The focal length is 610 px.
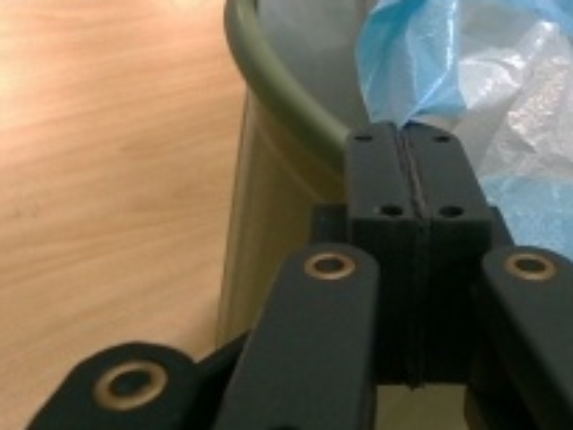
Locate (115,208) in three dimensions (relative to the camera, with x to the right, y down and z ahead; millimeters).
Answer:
(-104, -5, 392)

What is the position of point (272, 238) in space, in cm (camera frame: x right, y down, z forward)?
(-0.4, 0.8, 22.0)

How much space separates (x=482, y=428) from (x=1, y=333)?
0.955ft

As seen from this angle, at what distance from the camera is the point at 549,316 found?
0.065 metres

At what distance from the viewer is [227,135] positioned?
0.470 meters

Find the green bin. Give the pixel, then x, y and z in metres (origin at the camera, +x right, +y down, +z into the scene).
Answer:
(280, 121), at (-0.001, -0.026, 0.170)

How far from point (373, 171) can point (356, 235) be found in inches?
0.63

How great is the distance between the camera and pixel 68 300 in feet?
1.113

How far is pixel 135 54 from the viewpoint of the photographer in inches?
20.44

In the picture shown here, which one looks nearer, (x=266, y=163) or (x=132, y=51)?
(x=266, y=163)

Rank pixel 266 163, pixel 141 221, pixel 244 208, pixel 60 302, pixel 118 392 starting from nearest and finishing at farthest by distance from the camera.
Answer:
pixel 118 392, pixel 266 163, pixel 244 208, pixel 60 302, pixel 141 221

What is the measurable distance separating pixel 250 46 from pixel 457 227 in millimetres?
116

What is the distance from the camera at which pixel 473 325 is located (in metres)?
0.084

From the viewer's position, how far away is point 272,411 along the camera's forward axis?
0.056 m

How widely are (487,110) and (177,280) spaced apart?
25.7 cm

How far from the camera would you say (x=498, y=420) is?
7.6cm

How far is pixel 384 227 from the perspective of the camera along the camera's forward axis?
8.5 cm

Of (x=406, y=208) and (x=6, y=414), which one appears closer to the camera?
(x=406, y=208)
